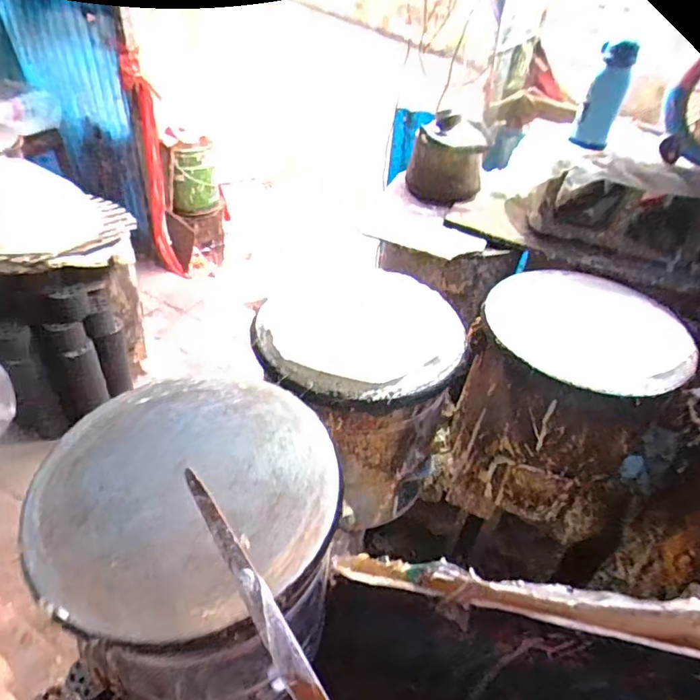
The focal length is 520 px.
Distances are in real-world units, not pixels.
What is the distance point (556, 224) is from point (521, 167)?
0.542 ft

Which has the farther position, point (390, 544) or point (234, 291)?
point (234, 291)

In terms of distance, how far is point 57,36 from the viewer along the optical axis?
7.083 ft

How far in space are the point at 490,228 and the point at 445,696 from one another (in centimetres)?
121.6

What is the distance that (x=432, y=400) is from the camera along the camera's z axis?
2.991 ft

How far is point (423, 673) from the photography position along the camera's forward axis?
139.9cm

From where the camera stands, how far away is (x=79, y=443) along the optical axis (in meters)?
0.705

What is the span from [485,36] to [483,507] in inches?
45.85

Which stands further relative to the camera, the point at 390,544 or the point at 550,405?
the point at 390,544

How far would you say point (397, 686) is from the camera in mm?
1457

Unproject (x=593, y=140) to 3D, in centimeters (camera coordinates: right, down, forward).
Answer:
(50.0, -42.9, 106.9)

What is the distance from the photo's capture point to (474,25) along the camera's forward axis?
131.9 cm

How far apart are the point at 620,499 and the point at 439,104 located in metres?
1.137

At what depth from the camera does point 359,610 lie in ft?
4.899

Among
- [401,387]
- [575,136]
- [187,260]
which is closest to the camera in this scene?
[401,387]

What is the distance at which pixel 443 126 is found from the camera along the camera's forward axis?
127.9cm

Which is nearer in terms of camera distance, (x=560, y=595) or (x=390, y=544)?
(x=560, y=595)

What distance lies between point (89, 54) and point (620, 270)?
2.170 m

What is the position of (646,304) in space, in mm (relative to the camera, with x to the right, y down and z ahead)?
(572, -88, 1006)

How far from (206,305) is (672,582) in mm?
2075

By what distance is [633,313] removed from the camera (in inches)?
39.71

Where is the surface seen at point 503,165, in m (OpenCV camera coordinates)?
(0.397, -0.477, 1.352)

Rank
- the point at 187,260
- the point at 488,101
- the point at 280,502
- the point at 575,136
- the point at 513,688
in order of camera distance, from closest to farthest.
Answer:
the point at 280,502, the point at 575,136, the point at 513,688, the point at 488,101, the point at 187,260
